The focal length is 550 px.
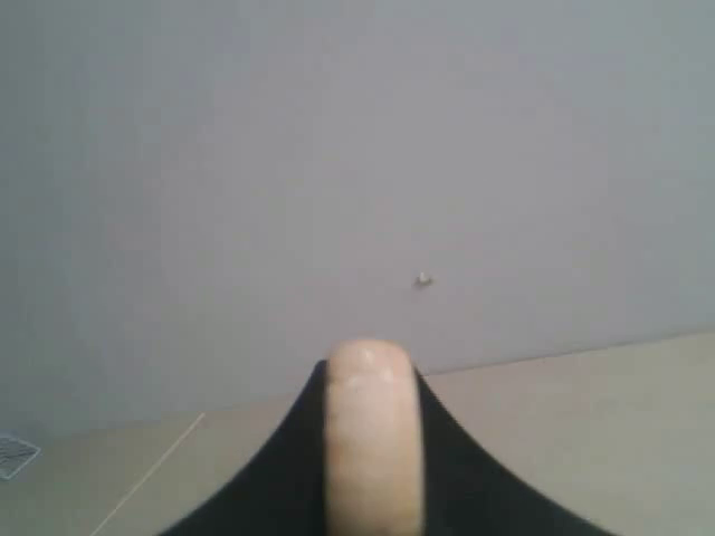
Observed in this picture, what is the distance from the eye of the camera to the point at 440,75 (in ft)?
1.625

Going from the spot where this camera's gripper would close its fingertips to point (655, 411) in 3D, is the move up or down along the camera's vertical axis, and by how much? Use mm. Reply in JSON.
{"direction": "down", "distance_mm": 98}

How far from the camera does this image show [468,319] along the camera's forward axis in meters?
0.610

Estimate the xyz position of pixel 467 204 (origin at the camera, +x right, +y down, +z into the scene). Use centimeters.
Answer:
(11.1, -4.2, 54.6)

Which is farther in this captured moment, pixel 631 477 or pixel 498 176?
pixel 498 176

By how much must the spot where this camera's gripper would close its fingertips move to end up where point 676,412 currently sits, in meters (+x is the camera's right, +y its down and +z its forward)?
(0.249, 0.096, 0.314)

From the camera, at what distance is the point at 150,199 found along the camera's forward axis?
742mm

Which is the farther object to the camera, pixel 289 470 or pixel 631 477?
pixel 631 477

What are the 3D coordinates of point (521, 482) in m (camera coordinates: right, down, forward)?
(0.021, 0.030, 0.071)

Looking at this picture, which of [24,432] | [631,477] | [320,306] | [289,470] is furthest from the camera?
[24,432]

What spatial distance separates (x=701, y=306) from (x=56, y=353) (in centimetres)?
104.5

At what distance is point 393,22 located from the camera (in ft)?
1.605

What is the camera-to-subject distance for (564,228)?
0.514m

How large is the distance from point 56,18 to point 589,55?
1.910ft

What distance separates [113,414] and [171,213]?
0.547m

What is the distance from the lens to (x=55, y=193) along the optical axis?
2.701 ft

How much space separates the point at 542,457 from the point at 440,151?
0.286m

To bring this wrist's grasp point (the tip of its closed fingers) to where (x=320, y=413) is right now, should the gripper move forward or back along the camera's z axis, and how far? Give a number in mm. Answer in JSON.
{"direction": "back", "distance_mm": 27}

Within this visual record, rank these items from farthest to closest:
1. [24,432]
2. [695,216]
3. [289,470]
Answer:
[24,432] > [695,216] > [289,470]

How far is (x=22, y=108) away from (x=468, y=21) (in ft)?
1.997

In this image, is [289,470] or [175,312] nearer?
[289,470]

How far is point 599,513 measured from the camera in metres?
0.389

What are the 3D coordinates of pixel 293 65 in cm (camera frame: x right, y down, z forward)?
(-6.2, -18.2, 55.4)

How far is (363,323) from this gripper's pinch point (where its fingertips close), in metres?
0.567

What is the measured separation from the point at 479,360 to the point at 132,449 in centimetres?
63.7

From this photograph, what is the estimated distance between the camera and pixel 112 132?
0.706 meters

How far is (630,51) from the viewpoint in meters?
0.426
